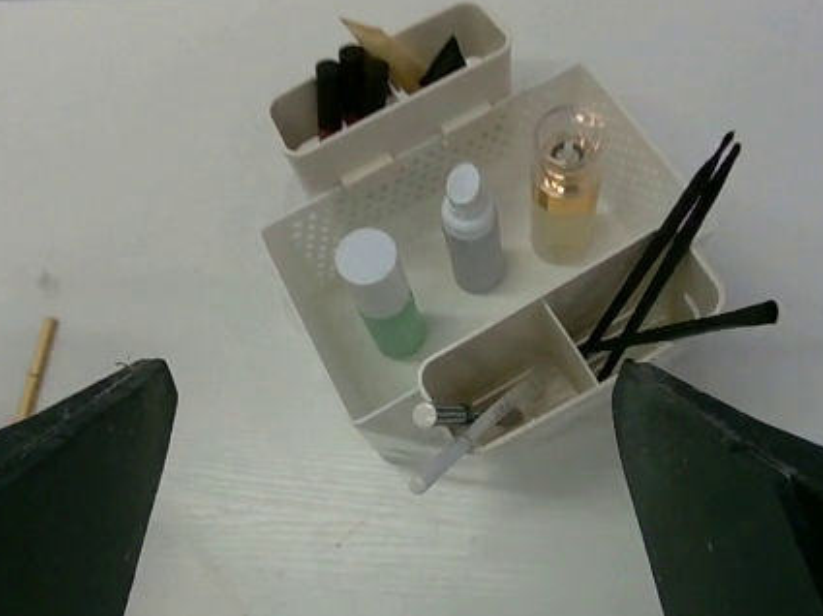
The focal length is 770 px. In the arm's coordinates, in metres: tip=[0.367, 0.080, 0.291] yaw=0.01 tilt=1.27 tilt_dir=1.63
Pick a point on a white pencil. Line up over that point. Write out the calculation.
White pencil: pixel (471, 440)
Going straight down, the gripper lands at: (474, 523)
Offset right in the image: about 0.006 m
Offset up in the image: about 0.020 m
Image right, in the arm's axes = (cos(yaw), sin(yaw)) = (cos(0.01), sin(0.01)) = (1.000, 0.010)
Image up, in the arm's axes = (-sin(yaw), cos(yaw)) = (-0.010, 1.000)
Move = offset right * image right + offset up * image up = 0.006 * (1.000, 0.010) + 0.020 * (-0.010, 1.000) = (0.006, 0.020) m
Target = tip + move = (0.367, 0.080) + (0.006, 0.020) = (0.373, 0.100) m
Length of the move = sqrt(0.006^2 + 0.020^2) = 0.021 m
Lined up to begin with (within 0.02 m)? 0.021 >= 0.02, so no
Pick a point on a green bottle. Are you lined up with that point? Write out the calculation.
Green bottle: pixel (392, 303)
Going straight down, the gripper lands at: (474, 523)
Offset right in the image: about -0.032 m
Offset up in the image: about 0.097 m
Image right, in the arm's axes = (cos(yaw), sin(yaw)) = (cos(0.01), sin(0.01)) = (1.000, 0.010)
Image up, in the arm's axes = (-sin(yaw), cos(yaw)) = (-0.010, 1.000)
Move = offset right * image right + offset up * image up = -0.032 * (1.000, 0.010) + 0.097 * (-0.010, 1.000) = (-0.033, 0.097) m
Target = tip + move = (0.367, 0.080) + (-0.033, 0.097) = (0.334, 0.177) m
Length of the move = sqrt((-0.033)^2 + 0.097^2) = 0.102 m
Lined up (within 0.02 m)? 0.102 >= 0.02, so no
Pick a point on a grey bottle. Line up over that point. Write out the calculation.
Grey bottle: pixel (473, 237)
Going straight down, the gripper lands at: (474, 523)
Offset right in the image: about 0.008 m
Offset up in the image: about 0.137 m
Image right, in the arm's axes = (cos(yaw), sin(yaw)) = (cos(0.01), sin(0.01)) = (1.000, 0.010)
Image up, in the arm's axes = (-sin(yaw), cos(yaw)) = (-0.010, 1.000)
Move = offset right * image right + offset up * image up = 0.008 * (1.000, 0.010) + 0.137 * (-0.010, 1.000) = (0.007, 0.137) m
Target = tip + move = (0.367, 0.080) + (0.007, 0.137) = (0.374, 0.217) m
Length of the move = sqrt(0.007^2 + 0.137^2) = 0.137 m
Lined up to begin with (within 0.02 m)? 0.137 >= 0.02, so no
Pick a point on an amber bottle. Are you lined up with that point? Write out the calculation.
Amber bottle: pixel (564, 175)
Going straight down, the gripper lands at: (474, 523)
Offset right in the image: about 0.057 m
Offset up in the image: about 0.157 m
Image right, in the arm's axes = (cos(yaw), sin(yaw)) = (cos(0.01), sin(0.01)) = (1.000, 0.010)
Image up, in the arm's axes = (-sin(yaw), cos(yaw)) = (-0.010, 1.000)
Move = offset right * image right + offset up * image up = 0.057 * (1.000, 0.010) + 0.157 * (-0.010, 1.000) = (0.055, 0.158) m
Target = tip + move = (0.367, 0.080) + (0.055, 0.158) = (0.422, 0.238) m
Length of the move = sqrt(0.055^2 + 0.158^2) = 0.167 m
Lined up (within 0.02 m)? 0.167 >= 0.02, so no
